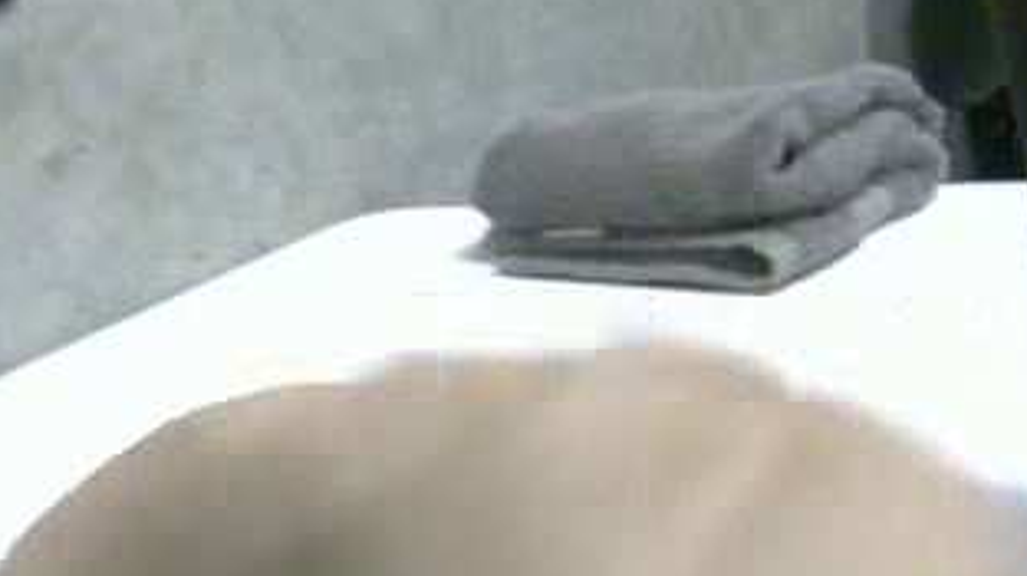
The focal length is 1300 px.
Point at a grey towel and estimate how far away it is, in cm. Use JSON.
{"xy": [735, 192], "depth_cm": 57.8}
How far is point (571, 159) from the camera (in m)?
0.656
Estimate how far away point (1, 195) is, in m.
0.752
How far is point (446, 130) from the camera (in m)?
1.039
